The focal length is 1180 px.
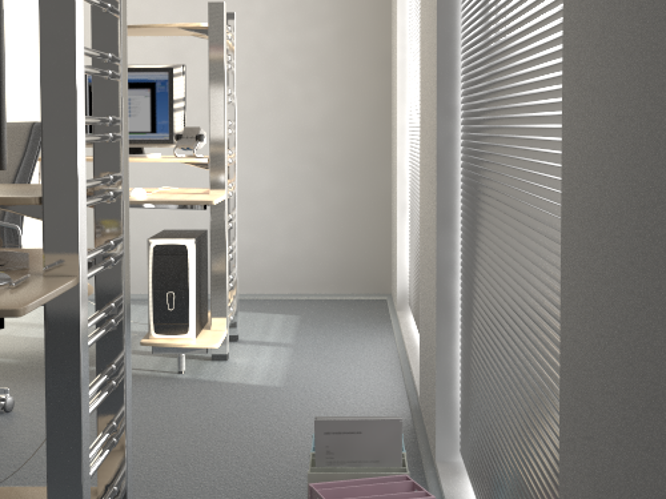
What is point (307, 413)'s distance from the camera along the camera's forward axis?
14.0 ft

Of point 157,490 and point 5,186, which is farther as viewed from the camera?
point 157,490

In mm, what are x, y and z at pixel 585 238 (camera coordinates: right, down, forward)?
(267, -12, 1250)

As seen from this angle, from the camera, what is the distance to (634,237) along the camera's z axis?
3.39ft

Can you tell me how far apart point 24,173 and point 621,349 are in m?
3.24

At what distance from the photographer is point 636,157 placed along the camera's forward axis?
103 centimetres

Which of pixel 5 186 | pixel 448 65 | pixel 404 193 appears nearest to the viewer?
pixel 5 186

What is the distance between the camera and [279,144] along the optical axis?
6.97 metres

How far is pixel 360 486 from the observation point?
109 inches

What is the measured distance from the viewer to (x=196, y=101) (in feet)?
22.8

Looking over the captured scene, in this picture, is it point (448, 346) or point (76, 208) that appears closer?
point (76, 208)

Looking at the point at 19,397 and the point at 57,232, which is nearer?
the point at 57,232

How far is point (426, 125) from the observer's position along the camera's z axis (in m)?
3.79

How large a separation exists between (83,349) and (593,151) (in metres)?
1.44

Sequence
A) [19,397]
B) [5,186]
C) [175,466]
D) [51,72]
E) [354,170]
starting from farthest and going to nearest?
[354,170] > [19,397] > [175,466] > [5,186] > [51,72]

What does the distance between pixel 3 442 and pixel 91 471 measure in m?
1.40

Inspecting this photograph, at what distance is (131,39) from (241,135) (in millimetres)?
861

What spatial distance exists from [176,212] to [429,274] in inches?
140

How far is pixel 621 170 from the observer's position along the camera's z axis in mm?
1081

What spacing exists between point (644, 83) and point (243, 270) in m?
6.12

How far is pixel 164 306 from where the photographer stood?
4933mm

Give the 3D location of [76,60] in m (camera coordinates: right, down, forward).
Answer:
(-0.50, -0.37, 2.31)

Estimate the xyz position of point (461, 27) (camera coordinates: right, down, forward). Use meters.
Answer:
(0.37, -0.63, 3.34)
